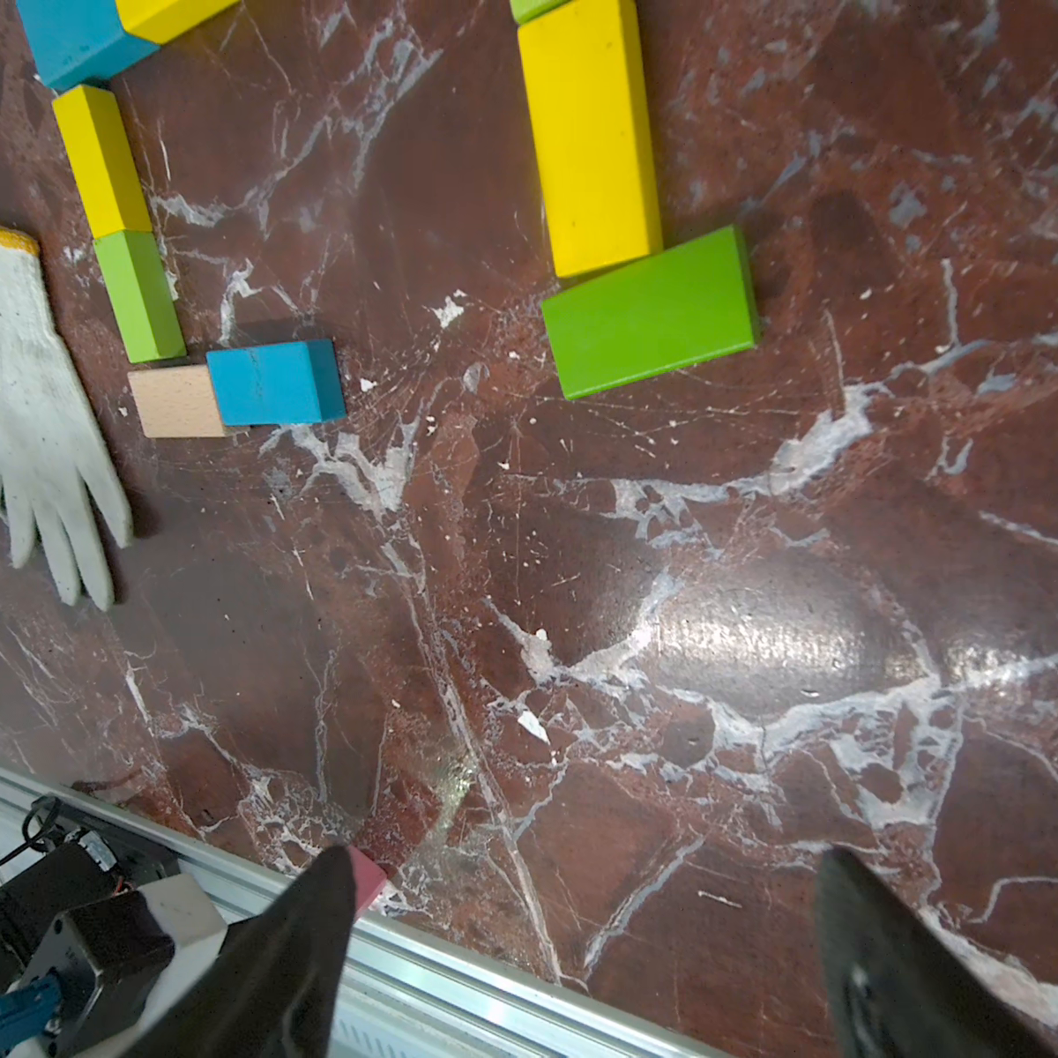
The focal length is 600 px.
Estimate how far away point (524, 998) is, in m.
0.322
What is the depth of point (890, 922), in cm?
7.5
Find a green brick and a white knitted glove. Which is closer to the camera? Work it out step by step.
Green brick: pixel (663, 314), depth ≈ 16.8 cm
White knitted glove: pixel (40, 453), depth ≈ 34.9 cm
Compare the depths: 16.8 < 34.9
Closer to the camera: green brick
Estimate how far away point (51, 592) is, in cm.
41.2
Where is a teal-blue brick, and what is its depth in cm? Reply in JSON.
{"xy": [69, 46], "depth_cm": 23.1}
